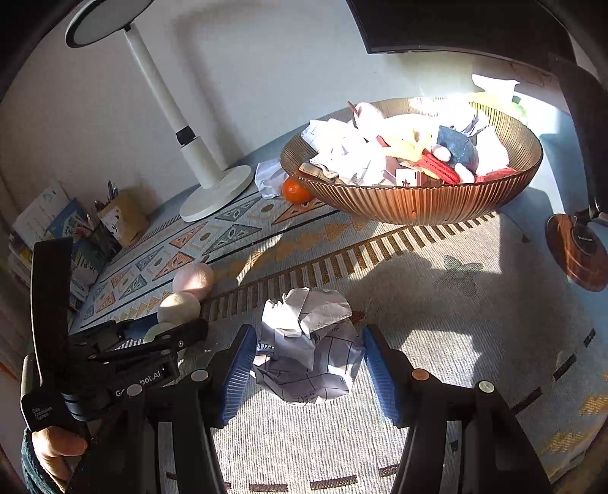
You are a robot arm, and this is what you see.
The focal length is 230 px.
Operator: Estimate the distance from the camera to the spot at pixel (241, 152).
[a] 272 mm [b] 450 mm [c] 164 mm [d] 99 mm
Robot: b
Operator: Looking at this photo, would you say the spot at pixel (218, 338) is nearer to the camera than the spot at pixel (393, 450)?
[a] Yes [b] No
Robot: b
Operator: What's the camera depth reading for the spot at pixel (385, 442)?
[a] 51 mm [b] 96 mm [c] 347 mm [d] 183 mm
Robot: b
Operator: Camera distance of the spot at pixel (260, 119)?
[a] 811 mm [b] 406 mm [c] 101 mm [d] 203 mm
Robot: b
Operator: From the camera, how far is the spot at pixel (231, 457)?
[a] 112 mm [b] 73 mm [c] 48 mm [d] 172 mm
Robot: a
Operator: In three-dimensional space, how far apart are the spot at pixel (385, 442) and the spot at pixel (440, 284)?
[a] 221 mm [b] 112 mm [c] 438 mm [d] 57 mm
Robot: b
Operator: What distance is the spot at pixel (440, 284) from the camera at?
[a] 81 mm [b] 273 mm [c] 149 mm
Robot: c
